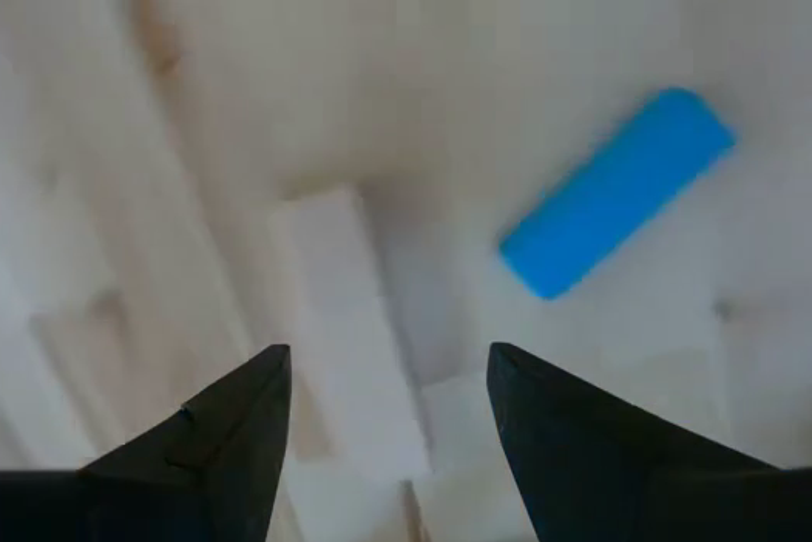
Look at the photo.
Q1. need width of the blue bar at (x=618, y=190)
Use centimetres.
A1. 2.8 cm

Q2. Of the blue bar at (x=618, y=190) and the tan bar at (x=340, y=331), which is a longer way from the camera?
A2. the tan bar

